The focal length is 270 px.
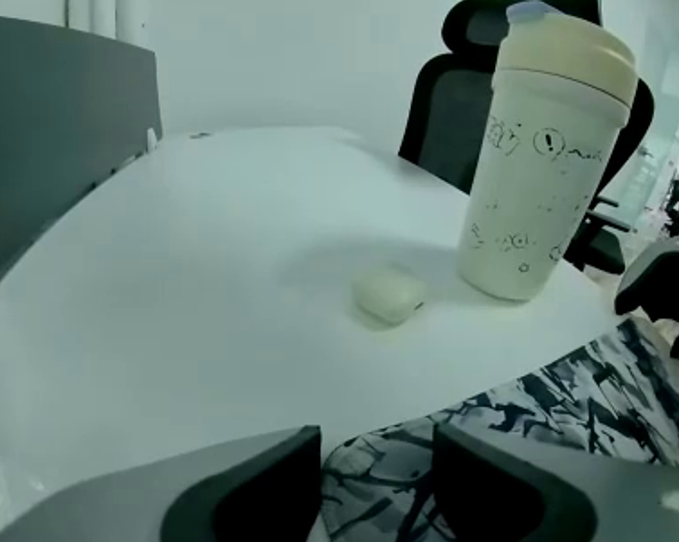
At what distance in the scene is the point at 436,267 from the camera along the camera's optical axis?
8.51 inches

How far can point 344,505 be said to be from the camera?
8.1 cm

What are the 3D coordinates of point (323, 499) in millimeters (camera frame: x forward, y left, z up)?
(82, 8, -85)

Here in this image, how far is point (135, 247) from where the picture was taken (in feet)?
0.736

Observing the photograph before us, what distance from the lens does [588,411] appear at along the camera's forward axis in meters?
0.103

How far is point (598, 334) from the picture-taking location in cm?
15.5

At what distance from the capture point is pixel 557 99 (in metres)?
0.105

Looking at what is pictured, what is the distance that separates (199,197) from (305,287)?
229mm

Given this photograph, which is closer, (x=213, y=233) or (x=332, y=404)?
(x=332, y=404)

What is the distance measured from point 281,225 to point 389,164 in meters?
0.334

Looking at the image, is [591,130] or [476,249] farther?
[476,249]

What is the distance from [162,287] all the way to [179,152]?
52.5 cm

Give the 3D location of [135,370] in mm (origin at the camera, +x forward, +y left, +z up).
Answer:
(125, 110, -50)

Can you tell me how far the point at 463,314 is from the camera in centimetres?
17.1

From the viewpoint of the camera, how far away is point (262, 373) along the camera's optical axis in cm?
12.9

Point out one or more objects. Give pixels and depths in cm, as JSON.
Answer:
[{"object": "small white case", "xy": [388, 292], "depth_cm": 16.2}]

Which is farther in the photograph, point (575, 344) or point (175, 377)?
point (575, 344)

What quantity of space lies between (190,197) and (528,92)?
1.165ft
